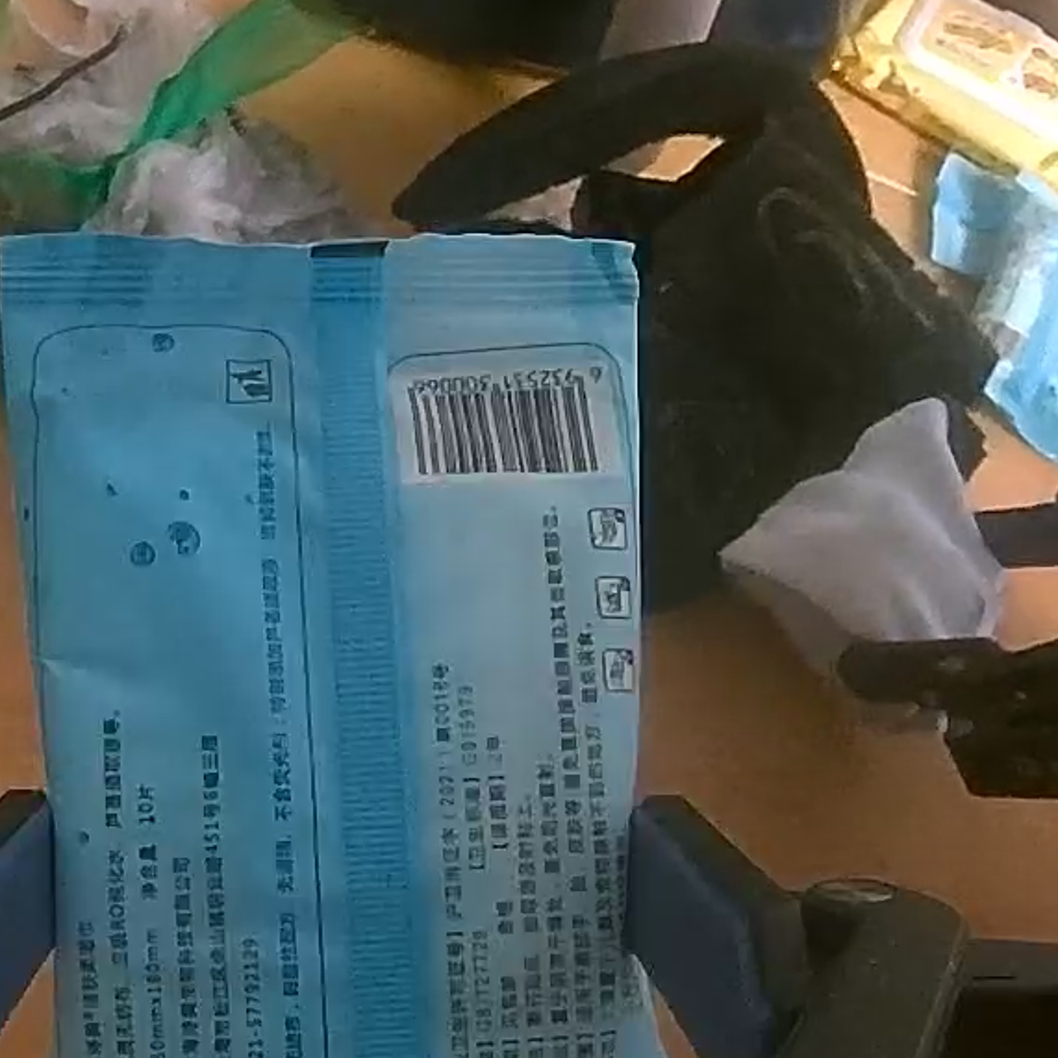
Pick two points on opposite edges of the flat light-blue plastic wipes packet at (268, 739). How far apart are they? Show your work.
Physical size ≈ 6.4 cm
Endpoints: (42, 751), (638, 721)
Apparent size = √((638 - 42)² + (751 - 721)²) = 597 px
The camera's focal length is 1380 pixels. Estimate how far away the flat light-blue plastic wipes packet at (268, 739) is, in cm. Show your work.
Distance from the camera = focal length · physical size / apparent size = 1380 · 6.4 / 597 = 14.8 cm
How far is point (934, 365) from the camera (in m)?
0.41
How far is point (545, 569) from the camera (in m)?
0.15
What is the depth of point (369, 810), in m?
0.14
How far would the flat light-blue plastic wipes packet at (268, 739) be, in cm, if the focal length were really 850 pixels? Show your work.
Distance from the camera = focal length · physical size / apparent size = 850 · 6.4 / 597 = 9.1 cm
